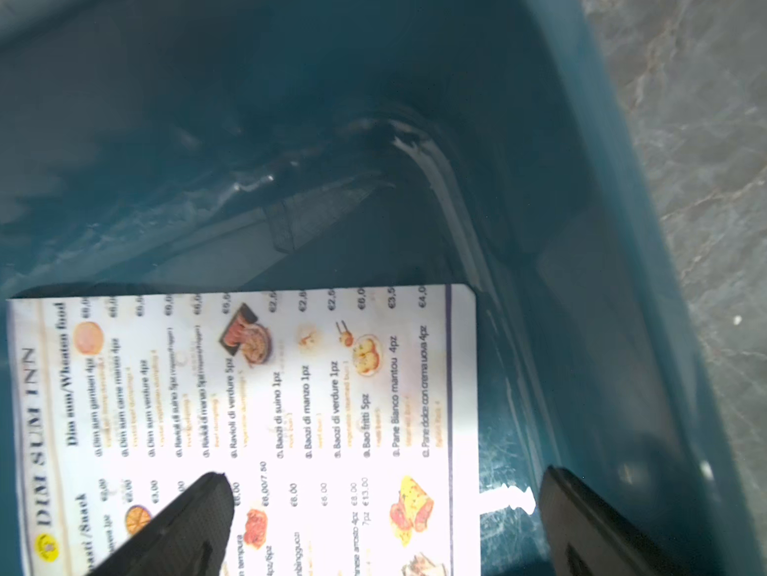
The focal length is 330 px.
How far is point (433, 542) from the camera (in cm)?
13.3
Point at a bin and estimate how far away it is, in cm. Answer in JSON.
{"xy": [331, 168], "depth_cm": 12.7}
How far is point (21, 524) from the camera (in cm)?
15.1
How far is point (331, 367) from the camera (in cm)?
13.3
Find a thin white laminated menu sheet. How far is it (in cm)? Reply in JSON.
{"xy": [311, 392], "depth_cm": 13.5}
